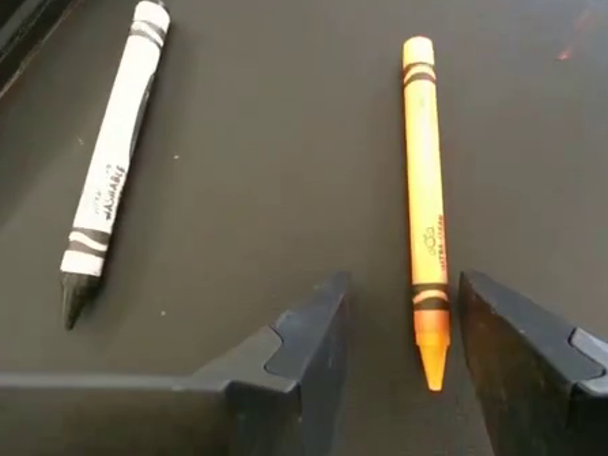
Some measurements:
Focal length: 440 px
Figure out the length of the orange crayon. The longest visible dimension of the orange crayon is 9.4 centimeters.
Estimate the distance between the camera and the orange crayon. The z-distance from the camera to the orange crayon is 11.0 centimeters.
